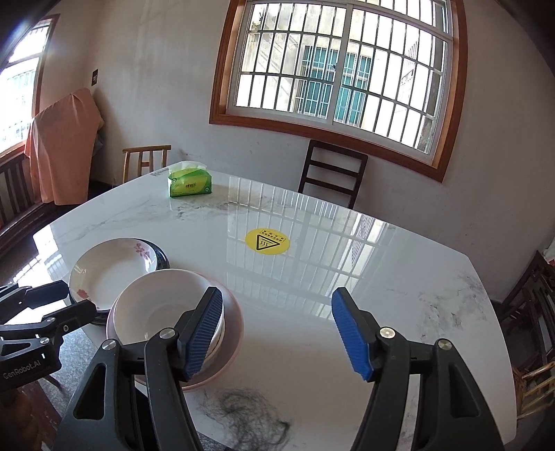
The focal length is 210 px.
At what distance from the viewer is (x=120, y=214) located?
446 mm

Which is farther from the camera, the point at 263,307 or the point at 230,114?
the point at 230,114

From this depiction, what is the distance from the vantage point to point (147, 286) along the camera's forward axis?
0.194 meters

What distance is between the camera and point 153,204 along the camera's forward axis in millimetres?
513

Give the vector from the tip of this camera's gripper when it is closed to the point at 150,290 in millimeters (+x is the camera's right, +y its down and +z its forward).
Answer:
(-136, 23, 66)

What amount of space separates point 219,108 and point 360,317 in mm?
1415

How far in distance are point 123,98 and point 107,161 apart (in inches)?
28.54

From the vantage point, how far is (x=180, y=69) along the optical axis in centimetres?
104.4

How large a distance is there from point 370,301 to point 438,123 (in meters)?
1.255

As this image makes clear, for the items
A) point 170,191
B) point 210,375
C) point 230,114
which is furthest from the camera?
point 230,114

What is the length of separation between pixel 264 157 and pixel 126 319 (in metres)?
1.197

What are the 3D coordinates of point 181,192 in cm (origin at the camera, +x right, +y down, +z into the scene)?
(-26.9, -12.3, 55.5)

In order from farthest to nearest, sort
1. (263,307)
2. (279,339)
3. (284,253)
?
1. (284,253)
2. (263,307)
3. (279,339)

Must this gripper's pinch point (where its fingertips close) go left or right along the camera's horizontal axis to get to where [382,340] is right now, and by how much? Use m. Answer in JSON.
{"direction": "right", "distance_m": 0.040}

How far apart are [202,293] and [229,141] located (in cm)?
123.5

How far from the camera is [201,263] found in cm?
36.3

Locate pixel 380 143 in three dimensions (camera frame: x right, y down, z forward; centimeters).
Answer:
(60.6, -53.6, 105.7)

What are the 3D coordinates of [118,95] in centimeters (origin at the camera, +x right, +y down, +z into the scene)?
(-147.4, -129.8, 124.2)

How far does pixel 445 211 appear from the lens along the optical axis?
100.4 centimetres

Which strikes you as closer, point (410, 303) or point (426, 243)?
point (410, 303)

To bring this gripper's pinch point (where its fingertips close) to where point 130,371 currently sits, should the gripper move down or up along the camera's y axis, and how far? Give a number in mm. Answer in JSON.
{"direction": "down", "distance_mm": 18}

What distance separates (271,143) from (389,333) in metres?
1.241

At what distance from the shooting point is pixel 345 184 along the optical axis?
45.20 inches

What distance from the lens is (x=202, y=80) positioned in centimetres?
106.5

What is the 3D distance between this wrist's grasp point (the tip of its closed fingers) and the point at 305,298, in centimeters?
21.9

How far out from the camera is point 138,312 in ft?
0.581

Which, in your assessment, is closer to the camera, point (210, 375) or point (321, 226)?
point (210, 375)
